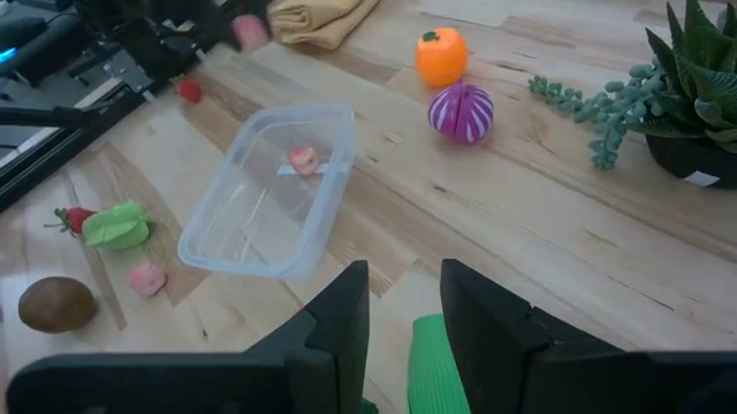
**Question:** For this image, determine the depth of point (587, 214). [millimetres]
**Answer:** about 265 millimetres

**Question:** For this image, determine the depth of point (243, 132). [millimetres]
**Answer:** about 367 millimetres

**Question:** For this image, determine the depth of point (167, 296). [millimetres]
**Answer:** about 352 millimetres

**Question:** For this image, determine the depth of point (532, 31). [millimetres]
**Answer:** about 392 millimetres

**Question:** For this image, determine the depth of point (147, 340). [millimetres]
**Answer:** about 330 millimetres

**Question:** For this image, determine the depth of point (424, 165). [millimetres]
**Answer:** about 339 millimetres

